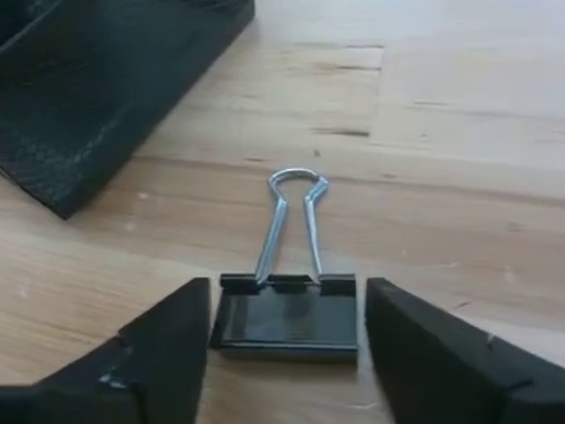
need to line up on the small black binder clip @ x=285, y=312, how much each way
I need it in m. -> 0.001 left and 0.003 down
